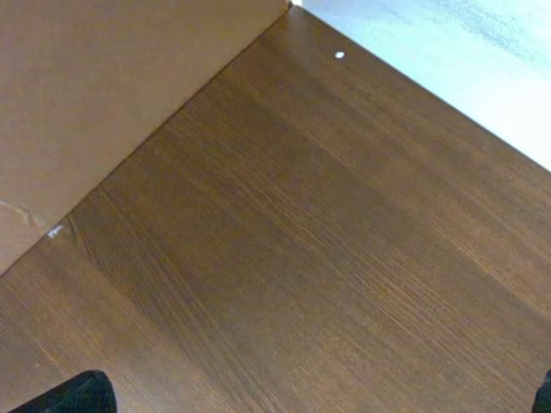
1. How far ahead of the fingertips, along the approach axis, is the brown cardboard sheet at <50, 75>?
The brown cardboard sheet at <50, 75>: 34.8 centimetres.
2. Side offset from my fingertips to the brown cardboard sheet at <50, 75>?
Probably 25.9 centimetres to the left.
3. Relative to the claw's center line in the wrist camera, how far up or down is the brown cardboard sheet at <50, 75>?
Roughly 3.1 centimetres up.
